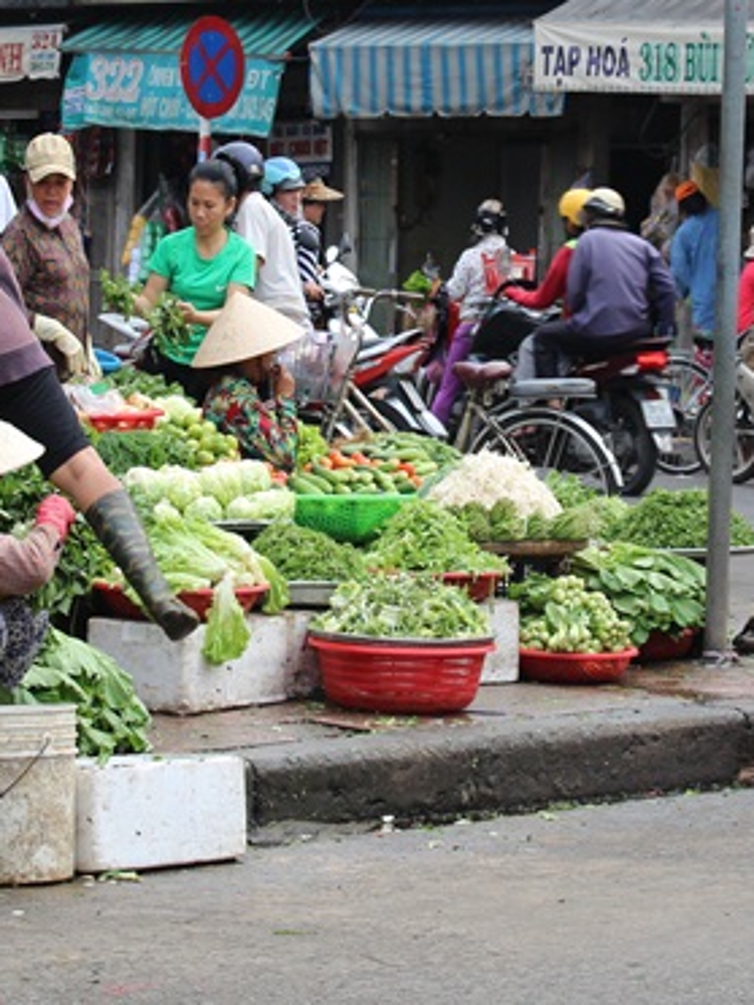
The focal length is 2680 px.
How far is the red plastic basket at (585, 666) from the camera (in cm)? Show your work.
Edges: (518, 667), (631, 666)
True size ≈ 37.7 cm
Apparent size = √((631 − 518)² + (667 − 666)²) = 113 px
Depth = focal length × true size / apparent size = 2680 × 37.7 / 113 = 894.1 cm
